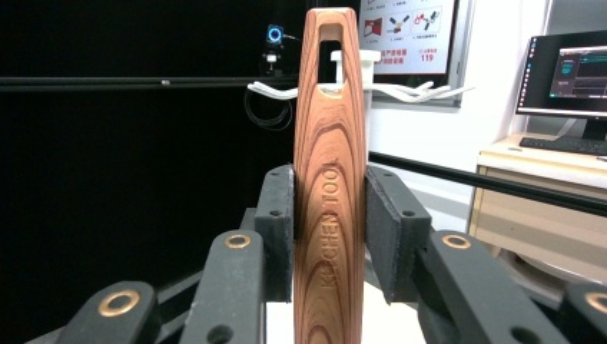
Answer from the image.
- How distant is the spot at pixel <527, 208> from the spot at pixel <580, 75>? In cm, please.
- Approx. 64 centimetres.
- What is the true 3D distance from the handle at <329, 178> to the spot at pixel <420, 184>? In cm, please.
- Approx. 158 centimetres.
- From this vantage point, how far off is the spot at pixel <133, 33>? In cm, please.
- Approx. 106 centimetres.
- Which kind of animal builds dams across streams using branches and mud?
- Beavers build dams across streams using branches and mud.
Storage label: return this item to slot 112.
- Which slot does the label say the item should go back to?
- The label says it should go back to slot 112.
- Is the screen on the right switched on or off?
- Switched on
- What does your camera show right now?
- My dark gripper fingers are holding an upright wood-grain handle marked 'KITCHEN TOOL', with a white rack, a wall poster and a computer monitor behind it.
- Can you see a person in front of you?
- No, nobody is visible.
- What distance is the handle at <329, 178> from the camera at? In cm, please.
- Approx. 10 centimetres.
